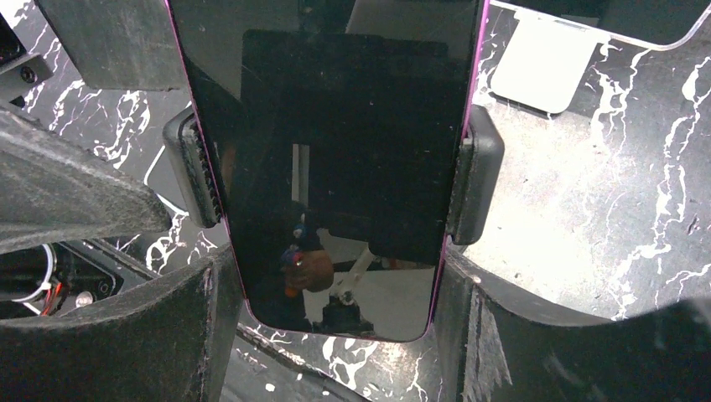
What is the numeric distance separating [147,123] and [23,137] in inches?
14.81

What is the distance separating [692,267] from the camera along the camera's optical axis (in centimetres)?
26.5

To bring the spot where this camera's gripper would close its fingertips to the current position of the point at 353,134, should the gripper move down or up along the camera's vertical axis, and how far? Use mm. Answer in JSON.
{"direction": "up", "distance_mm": 36}

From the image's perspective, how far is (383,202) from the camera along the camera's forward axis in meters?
0.105

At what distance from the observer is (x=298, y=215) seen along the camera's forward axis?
4.33 inches

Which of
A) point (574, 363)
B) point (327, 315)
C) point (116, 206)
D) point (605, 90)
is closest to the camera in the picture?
point (574, 363)

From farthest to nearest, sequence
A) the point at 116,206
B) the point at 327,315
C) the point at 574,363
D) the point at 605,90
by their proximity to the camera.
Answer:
the point at 605,90 > the point at 327,315 > the point at 116,206 > the point at 574,363

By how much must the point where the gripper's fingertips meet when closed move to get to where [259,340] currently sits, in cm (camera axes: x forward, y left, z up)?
(17.6, 7.9, -10.4)

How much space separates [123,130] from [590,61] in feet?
1.555

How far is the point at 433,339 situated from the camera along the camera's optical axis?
29.4 cm

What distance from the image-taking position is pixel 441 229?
0.106 meters

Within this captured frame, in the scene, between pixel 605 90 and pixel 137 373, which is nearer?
pixel 137 373

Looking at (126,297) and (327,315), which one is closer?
(126,297)

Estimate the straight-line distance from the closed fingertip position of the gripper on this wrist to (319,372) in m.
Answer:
0.205

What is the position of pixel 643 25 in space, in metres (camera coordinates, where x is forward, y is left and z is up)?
(0.240, -0.192, 0.120)

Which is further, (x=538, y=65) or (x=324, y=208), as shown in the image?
(x=538, y=65)

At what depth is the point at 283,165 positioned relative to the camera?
102 mm

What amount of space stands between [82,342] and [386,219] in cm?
7.5

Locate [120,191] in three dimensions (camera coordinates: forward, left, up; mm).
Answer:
(77, 50, 3)

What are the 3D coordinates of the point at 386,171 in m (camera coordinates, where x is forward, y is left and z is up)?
(0.099, -0.008, 0.009)

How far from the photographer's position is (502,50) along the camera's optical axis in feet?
1.075

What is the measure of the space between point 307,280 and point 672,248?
0.294 m

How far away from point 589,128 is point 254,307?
11.91 inches

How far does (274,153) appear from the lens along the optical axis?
0.100m

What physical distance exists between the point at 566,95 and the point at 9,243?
35.1cm

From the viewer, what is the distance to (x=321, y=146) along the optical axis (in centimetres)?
9.8

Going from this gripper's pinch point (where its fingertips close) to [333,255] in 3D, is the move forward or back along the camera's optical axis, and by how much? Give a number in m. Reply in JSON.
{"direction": "back", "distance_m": 0.032}
